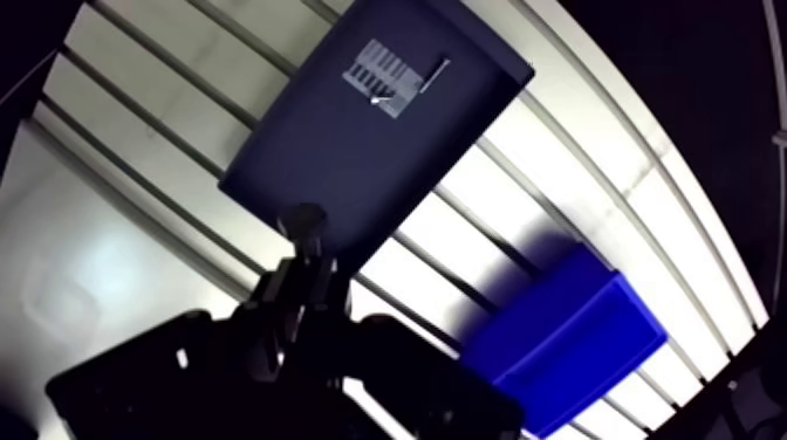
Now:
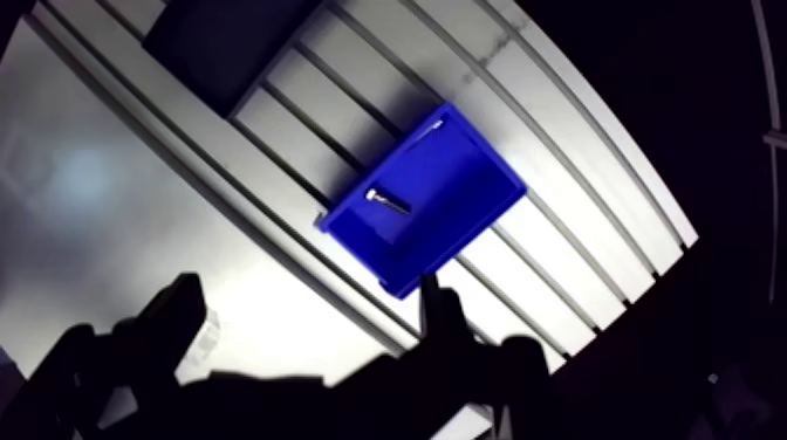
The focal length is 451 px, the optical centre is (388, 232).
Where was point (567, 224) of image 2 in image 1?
[671, 331]
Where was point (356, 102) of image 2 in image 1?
[492, 241]
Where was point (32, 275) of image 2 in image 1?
hidden
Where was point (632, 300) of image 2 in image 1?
[709, 379]
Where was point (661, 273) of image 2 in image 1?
[734, 353]
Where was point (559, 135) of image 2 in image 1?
[678, 256]
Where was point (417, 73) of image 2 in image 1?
[561, 210]
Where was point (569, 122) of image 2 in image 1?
[689, 243]
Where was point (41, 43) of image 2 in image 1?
[54, 159]
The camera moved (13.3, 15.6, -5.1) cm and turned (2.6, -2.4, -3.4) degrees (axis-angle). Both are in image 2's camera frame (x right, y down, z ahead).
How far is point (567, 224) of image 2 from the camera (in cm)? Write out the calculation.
Same point in image 1: (671, 331)
Lens distortion: too large to triangulate
Estimated depth ≈ 45.0 cm
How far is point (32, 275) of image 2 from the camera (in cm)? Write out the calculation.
Same point in image 1: hidden, so can't triangulate
Estimated depth ≈ 48.2 cm
